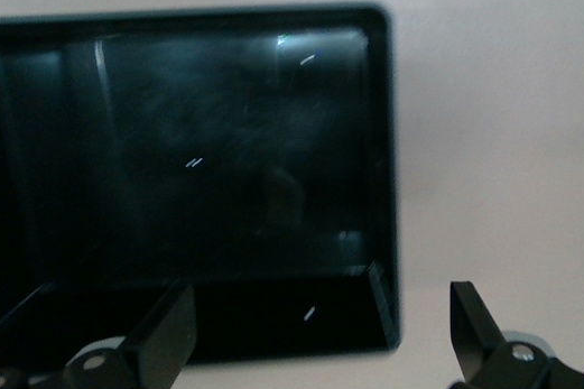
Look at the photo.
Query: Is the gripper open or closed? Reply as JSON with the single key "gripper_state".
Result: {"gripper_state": "open"}
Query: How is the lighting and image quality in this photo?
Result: The image is dim and somewhat soft, with faint reflections on the dark, glossy surface.
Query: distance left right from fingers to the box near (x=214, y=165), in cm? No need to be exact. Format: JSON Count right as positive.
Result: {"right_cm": -11}
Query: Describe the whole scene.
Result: A shiny black tray or bin with rounded corners sits on a plain, pale surface and runs past the left edge of the view. A few small, light streaks show up inside it. Two dark gripper fingers reach in from the bottom of the picture, one over the container and the other over the pale surface.
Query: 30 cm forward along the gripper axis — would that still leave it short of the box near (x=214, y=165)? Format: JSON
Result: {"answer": false}
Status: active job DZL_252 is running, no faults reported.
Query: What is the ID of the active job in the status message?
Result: The active job is DZL_252.
